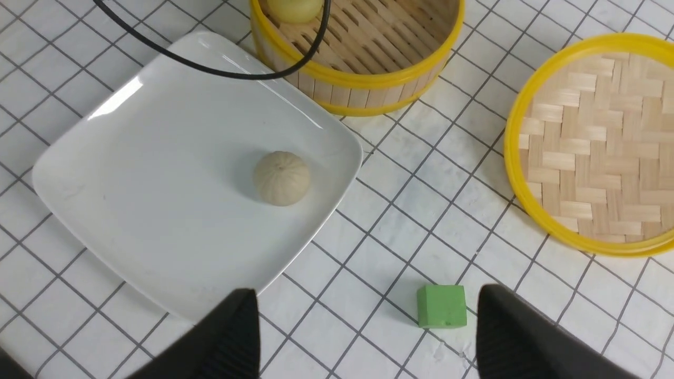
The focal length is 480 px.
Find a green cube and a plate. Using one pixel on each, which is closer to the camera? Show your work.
Green cube: at (440, 299), depth ≈ 41.0 cm
Plate: at (144, 175), depth ≈ 45.9 cm
Compare the depths: 41.0 < 45.9
Closer to the camera: green cube
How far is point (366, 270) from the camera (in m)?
0.448
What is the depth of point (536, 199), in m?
0.477
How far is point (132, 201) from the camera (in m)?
0.449
